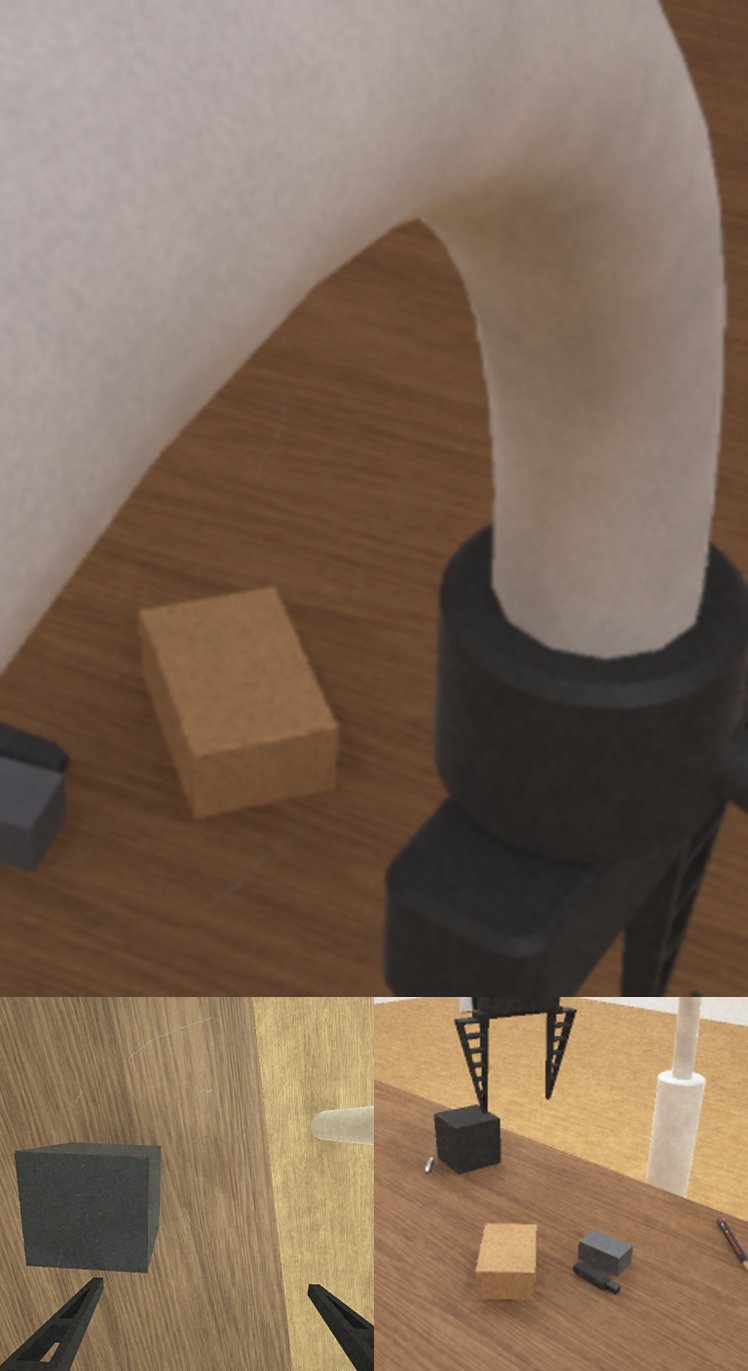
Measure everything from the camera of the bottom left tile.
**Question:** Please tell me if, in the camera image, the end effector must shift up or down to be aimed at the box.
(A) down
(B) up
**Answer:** B

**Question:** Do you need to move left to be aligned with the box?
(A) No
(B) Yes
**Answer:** B

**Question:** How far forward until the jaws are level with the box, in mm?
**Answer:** 13 mm

